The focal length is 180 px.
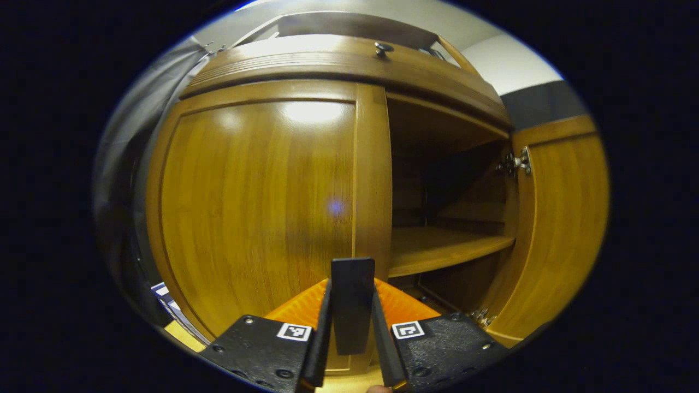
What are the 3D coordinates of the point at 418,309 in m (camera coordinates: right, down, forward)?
(0.044, 0.076, 0.081)

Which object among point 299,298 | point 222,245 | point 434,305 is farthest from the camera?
point 434,305

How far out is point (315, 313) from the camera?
0.08m

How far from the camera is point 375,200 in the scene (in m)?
0.15

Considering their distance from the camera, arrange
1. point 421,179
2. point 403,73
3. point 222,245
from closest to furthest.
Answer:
point 222,245
point 403,73
point 421,179

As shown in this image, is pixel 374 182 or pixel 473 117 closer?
pixel 374 182

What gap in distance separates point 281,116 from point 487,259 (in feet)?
1.43

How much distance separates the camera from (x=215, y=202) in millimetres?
124

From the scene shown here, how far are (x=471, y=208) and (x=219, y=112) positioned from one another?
1.597ft

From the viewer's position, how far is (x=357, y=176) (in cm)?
14.7

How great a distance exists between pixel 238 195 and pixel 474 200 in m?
0.43

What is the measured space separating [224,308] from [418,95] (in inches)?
14.81

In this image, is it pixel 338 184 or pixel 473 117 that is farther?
pixel 473 117

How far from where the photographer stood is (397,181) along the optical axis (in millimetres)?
519

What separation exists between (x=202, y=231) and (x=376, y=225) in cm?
16.5

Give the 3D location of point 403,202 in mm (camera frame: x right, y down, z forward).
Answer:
(178, 8, 530)

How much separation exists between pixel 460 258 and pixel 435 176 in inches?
14.35

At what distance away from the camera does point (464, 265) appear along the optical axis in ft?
1.06

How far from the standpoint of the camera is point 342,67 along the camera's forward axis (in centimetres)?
14.4

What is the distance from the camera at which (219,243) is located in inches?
4.89

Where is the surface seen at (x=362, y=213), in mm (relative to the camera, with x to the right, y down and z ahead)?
(13, 13, 147)

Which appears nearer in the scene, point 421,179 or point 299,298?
point 299,298

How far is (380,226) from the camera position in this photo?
149mm
